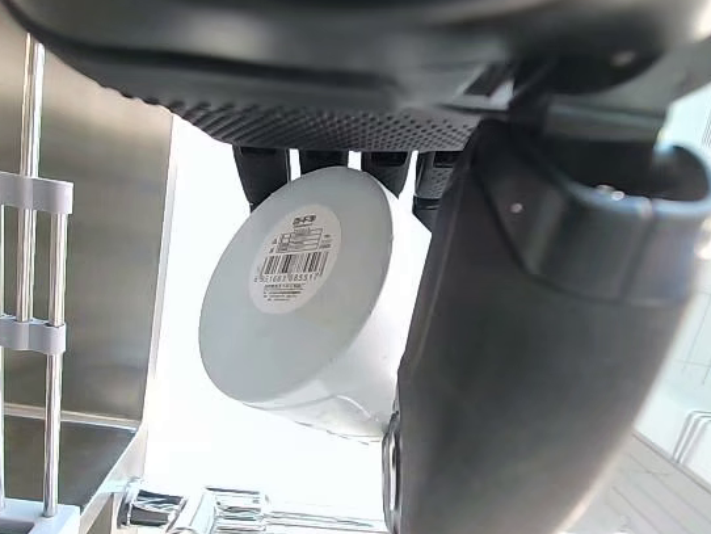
Input: What's the camera depth reading for the spot at (141, 511)? Give it in centimetres. A rough figure will do.
Output: 35
Input: Between the spot at (689, 222) and the spot at (172, 183), how far is it? Give it in centimetres. A rough figure will do.
Output: 36
Input: Find the depth of the spot at (689, 222). Give it in centimetres. A rough figure will do.
Output: 4
Input: how far between the spot at (383, 423) and the spot at (37, 8)
Give it in centimetres. A rough figure will do.
Output: 9
Input: Camera-to-spot at (172, 183) range? Give it in centimetres. A rough figure will do.
Output: 34
Input: Camera distance of the spot at (274, 369)? Give it in centimetres. A rough figure will do.
Output: 9
